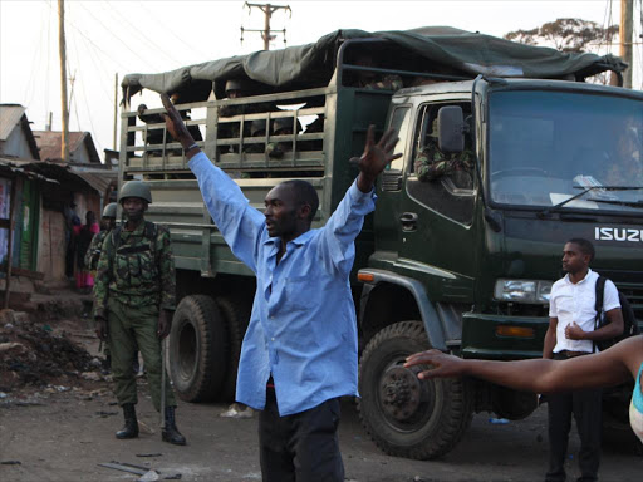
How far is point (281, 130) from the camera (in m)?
8.680
